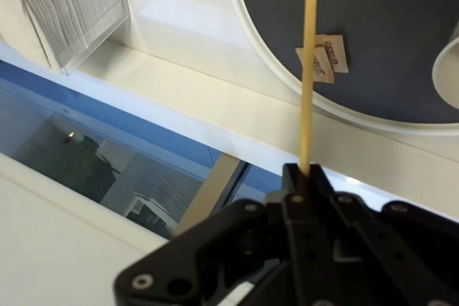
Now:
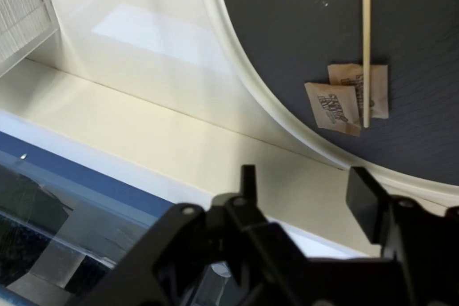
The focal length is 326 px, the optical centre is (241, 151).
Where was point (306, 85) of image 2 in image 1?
[296, 49]
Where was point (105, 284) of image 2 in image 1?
on the gripper
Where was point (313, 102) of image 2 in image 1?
[302, 61]
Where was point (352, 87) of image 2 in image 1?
[324, 50]
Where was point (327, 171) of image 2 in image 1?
[319, 117]
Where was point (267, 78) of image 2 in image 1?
[271, 46]
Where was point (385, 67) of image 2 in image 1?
[341, 36]
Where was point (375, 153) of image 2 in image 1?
[346, 99]
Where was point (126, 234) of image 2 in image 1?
[168, 183]
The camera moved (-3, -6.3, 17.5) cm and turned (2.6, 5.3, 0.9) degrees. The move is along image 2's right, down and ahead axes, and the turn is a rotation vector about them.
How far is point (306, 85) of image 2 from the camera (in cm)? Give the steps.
Same point in image 1: (296, 49)
Lens distortion: small
Without the rotation = (296, 49) rotated by (-2.6, -5.3, -0.9) degrees = (263, 65)
Shift in x = 263 - 306 = -43 px
Pixels from centre = 263 - 241 = 22 px
Depth = (focal length * move right - pixels from centre * move ahead) / shift = (326 * (-3) - 22 * 17.5) / (-43) = (-978 - 385) / (-43) = -1363 / (-43) = 31.7 cm
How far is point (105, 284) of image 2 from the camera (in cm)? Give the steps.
Same point in image 1: it moves with the camera, so can't triangulate
Depth by eye ≈ 8.2 cm
